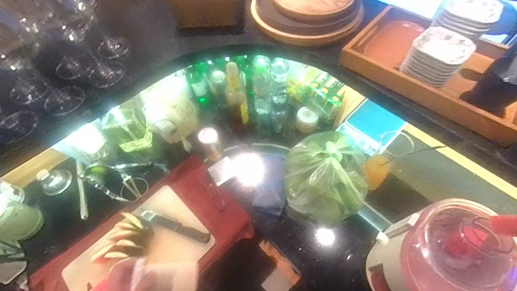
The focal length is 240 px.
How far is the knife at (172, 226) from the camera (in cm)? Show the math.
Edge pixels: (141, 214), (210, 239)
True size across the line of sight ≈ 21.1 cm
Apparent size = sqrt((210 - 141)^2 + (239 - 214)^2) = 73 px
Depth = focal length * true size / apparent size = 240 * 21.1 / 73 = 69.4 cm
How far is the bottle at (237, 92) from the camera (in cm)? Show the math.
Edge pixels: (236, 63), (242, 123)
True size across the line of sight ≈ 19.3 cm
Apparent size = sqrt((242 - 236)^2 + (123 - 63)^2) = 60 px
Depth = focal length * true size / apparent size = 240 * 19.3 / 60 = 77.2 cm
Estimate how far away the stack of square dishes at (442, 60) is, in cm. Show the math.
Edge pixels: (453, 31), (424, 83)
True size across the line of sight ≈ 11.5 cm
Apparent size = sqrt((453 - 424)^2 + (83 - 31)^2) = 60 px
Depth = focal length * true size / apparent size = 240 * 11.5 / 60 = 46.0 cm
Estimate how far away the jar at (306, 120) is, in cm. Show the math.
Edge pixels: (305, 106), (305, 134)
True size across the line of sight ≈ 9.5 cm
Apparent size = 134 - 106 = 28 px
Depth = focal length * true size / apparent size = 240 * 9.5 / 28 = 81.4 cm
